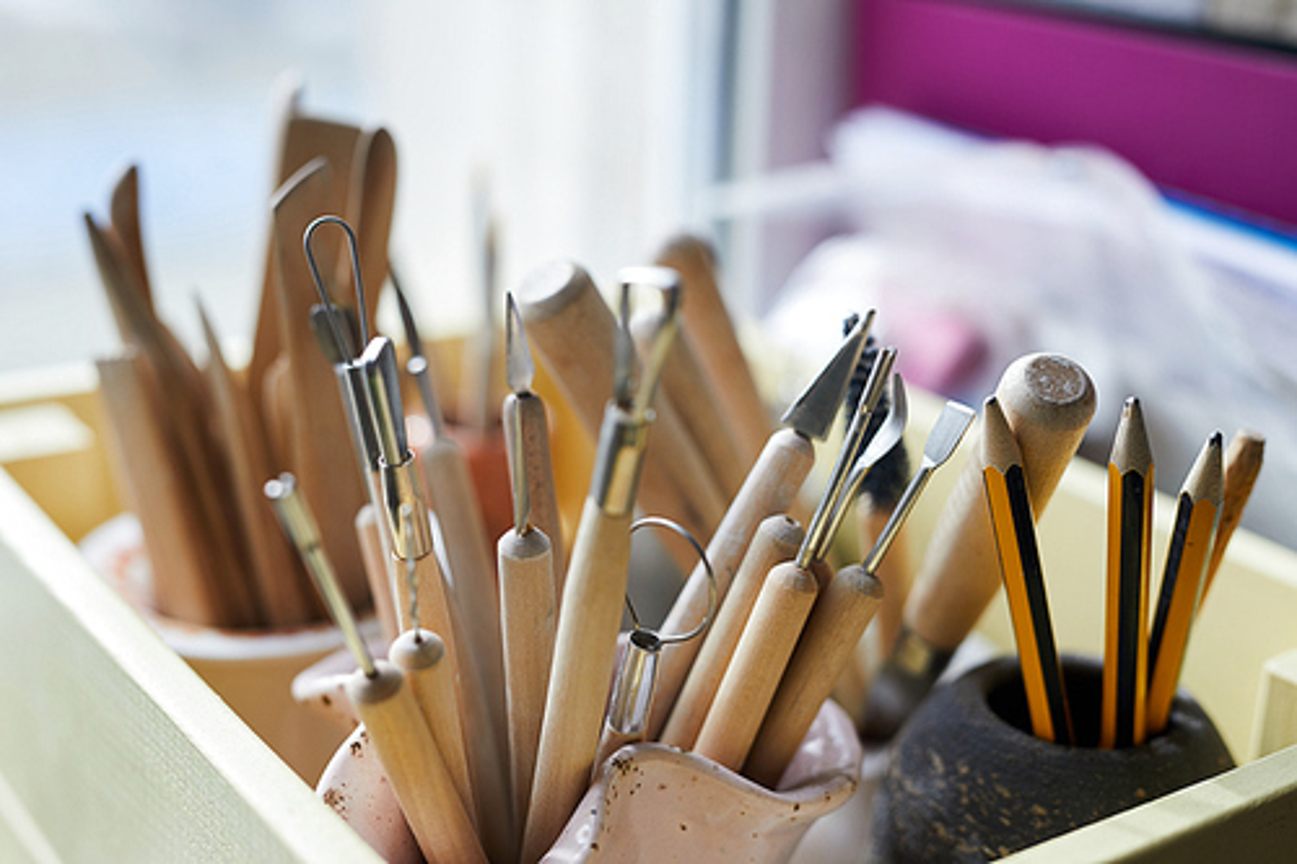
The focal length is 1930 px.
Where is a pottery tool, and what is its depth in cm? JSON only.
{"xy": [597, 574], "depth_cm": 40.9}
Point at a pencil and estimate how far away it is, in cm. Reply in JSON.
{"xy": [1127, 582], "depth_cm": 47.2}
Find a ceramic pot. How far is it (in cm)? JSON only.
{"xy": [644, 800], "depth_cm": 44.9}
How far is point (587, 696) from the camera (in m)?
0.432
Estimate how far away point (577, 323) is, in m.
0.499
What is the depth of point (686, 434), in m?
0.558
